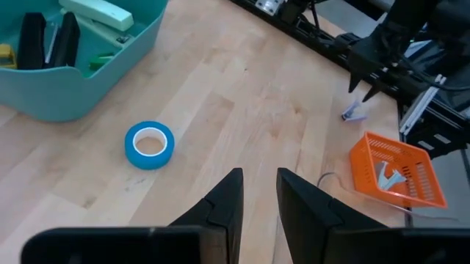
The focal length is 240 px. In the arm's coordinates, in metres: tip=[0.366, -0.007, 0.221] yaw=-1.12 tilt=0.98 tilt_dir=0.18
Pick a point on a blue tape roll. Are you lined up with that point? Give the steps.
Blue tape roll: at (149, 128)
Spot straight below the gripper: (177, 245)
Gap right in the image ≈ -0.061 m
Gap up in the image ≈ 0.138 m
Image right, in the arm's axes = (cos(yaw), sin(yaw)) = (cos(-1.12), sin(-1.12)) = (0.436, -0.900)
Image up, in the arm's axes = (-sin(yaw), cos(yaw)) = (0.900, 0.436)
Move = gap right * image right + gap up * image up = -0.061 * (0.436, -0.900) + 0.138 * (0.900, 0.436) = (0.098, 0.115) m
Target = tip + move = (0.366, -0.007) + (0.098, 0.115) = (0.464, 0.108) m
Distance to move = sqrt(0.098^2 + 0.115^2) = 0.151 m
Lined up (within 0.02 m)? 0.151 >= 0.02, so no
